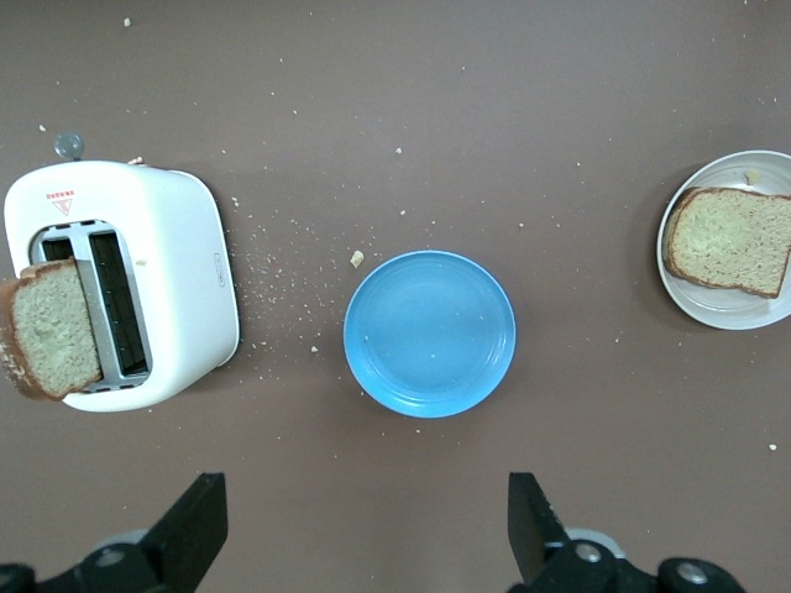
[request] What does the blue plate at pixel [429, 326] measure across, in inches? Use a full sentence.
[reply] The real-world width of the blue plate at pixel [429, 326] is close to 7.7in.
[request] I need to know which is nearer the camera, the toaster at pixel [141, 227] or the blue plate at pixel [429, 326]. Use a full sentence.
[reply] Looking at the toaster at pixel [141, 227] and the blue plate at pixel [429, 326], the camera sits closer to the toaster.
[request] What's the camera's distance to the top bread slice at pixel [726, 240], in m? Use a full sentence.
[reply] The top bread slice at pixel [726, 240] has a depth from the camera of 0.527m.
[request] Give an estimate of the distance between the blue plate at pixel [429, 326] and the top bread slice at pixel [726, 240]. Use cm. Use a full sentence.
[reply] The distance of the blue plate at pixel [429, 326] from the top bread slice at pixel [726, 240] is about 34.4cm.
